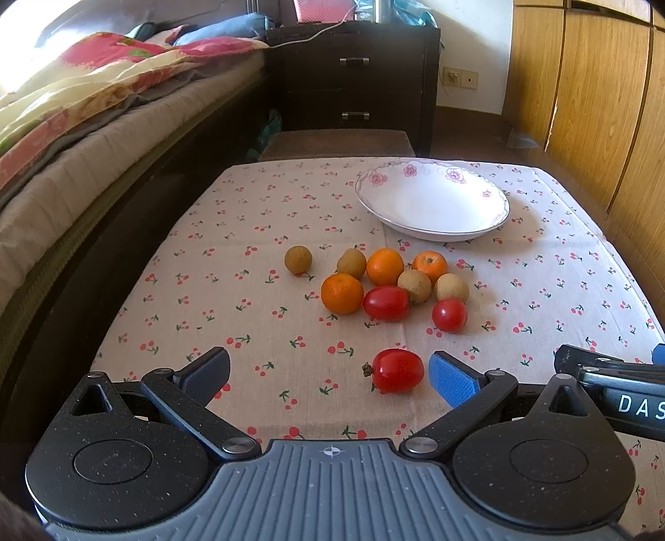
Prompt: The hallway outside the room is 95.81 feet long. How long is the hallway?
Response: 95.81 feet

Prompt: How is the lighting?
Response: The scene is brightly lit by daylight, with the upper left corner washed out.

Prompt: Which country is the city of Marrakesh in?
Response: Morocco

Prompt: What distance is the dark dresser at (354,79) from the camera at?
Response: 87.1 centimetres.

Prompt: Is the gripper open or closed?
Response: Open

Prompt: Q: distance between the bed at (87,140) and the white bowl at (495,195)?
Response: 49.3 centimetres.

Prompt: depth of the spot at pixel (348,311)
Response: 25.3 centimetres.

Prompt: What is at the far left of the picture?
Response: A bed

